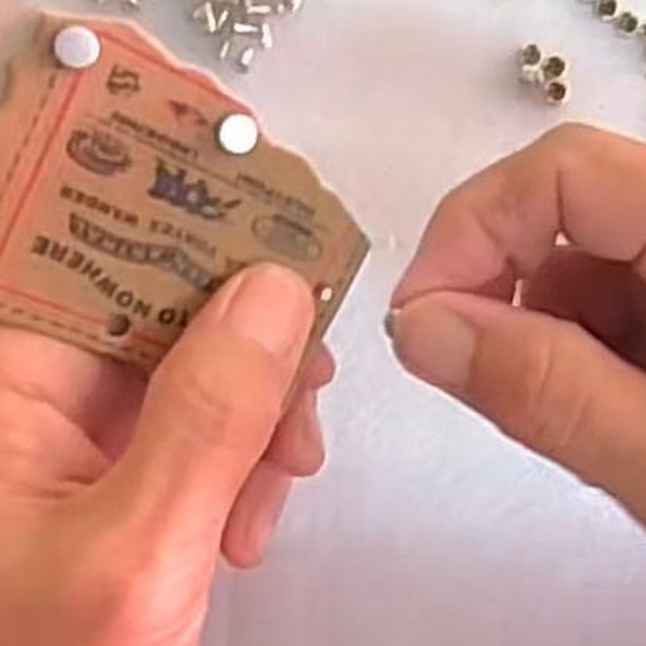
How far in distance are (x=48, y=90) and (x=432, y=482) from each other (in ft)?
0.437

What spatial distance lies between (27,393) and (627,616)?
0.160 m

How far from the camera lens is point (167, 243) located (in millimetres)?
201

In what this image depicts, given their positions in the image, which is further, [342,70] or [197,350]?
[342,70]

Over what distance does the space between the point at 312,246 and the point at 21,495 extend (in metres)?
0.069

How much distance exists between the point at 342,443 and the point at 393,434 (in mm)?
13

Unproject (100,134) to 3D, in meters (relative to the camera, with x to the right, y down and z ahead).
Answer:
(-0.038, -0.033, 0.191)

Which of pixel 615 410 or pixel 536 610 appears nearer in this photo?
pixel 615 410

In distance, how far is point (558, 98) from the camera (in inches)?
10.80

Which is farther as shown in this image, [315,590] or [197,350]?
[315,590]

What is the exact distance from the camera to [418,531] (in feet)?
0.864

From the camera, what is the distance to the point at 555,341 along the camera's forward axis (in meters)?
0.183

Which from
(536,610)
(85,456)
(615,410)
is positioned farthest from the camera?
(536,610)

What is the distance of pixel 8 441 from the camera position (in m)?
0.189

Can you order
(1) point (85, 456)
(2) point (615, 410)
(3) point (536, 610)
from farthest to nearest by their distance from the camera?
1. (3) point (536, 610)
2. (1) point (85, 456)
3. (2) point (615, 410)

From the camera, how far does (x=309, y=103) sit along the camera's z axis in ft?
0.910

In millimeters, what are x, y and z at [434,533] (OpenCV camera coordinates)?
(28, 53, 263)

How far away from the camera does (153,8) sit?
276mm

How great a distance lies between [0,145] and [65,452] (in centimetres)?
5.4

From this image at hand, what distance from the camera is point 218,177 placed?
198 mm

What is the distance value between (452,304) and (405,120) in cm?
10.0

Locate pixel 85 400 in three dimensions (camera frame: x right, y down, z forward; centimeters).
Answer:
(-4.3, 1.5, 20.2)

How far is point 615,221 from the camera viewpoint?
18.1 centimetres
